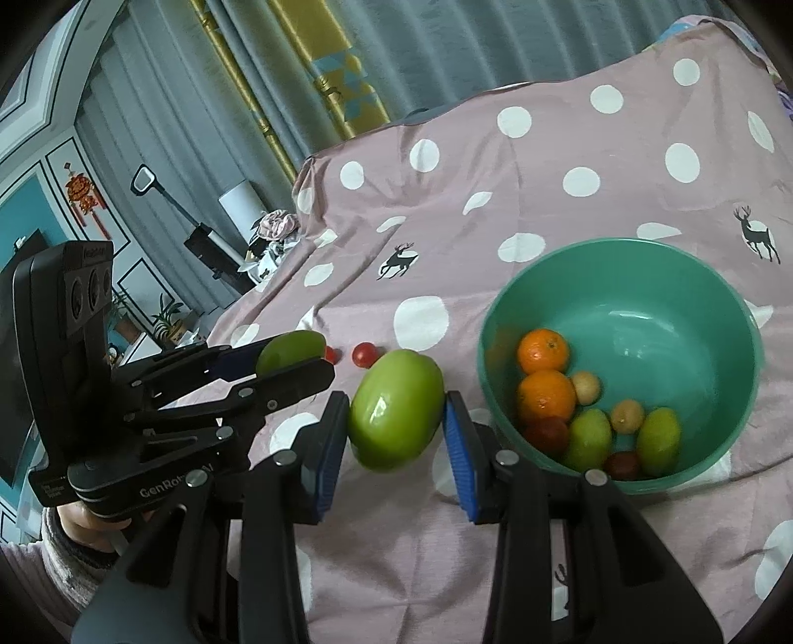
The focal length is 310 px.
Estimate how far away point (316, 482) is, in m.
0.069
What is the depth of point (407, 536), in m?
0.178
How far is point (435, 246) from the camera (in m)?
0.477
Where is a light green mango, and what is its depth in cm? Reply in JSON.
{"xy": [395, 411], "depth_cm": 10.1}
